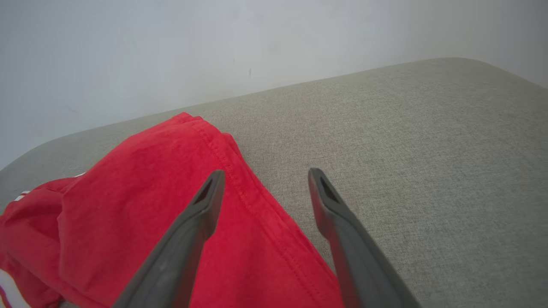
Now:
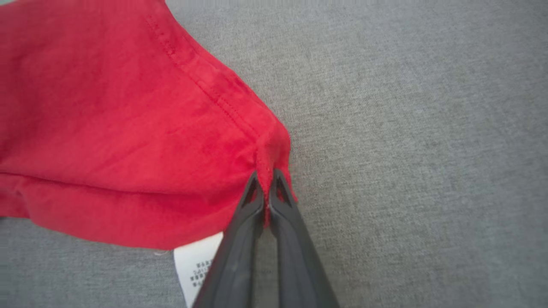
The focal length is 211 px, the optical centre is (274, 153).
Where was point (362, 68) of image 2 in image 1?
[407, 231]
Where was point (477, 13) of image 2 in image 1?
[502, 176]
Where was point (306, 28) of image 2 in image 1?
[352, 177]
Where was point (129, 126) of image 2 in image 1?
[207, 266]
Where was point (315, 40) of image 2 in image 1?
[362, 194]
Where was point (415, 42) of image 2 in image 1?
[450, 207]
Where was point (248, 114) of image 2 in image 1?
[312, 271]
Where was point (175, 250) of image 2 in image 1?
out of view
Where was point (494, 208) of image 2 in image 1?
out of view
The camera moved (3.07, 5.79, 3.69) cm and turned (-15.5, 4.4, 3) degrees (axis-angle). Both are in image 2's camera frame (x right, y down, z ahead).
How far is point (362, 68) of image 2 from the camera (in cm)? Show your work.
Same point in image 1: (407, 231)
Lens distortion: small
Without the rotation = (407, 231) rotated by (15.5, -4.4, -3) degrees = (381, 163)
Parallax in y = 163 - 68 = 95 px
Pixels from centre = 163 - 153 = 10 px
Depth = (focal length * move down - pixels from centre * move ahead) / parallax = (211 * 5.79 - 10 * 3.69) / 95 = (1221.69 - 36.9) / 95 = 1184.79 / 95 = 12.5 cm
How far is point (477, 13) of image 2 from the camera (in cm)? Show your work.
Same point in image 1: (502, 176)
Lens distortion: too large to triangulate
Depth ≈ 13.0 cm
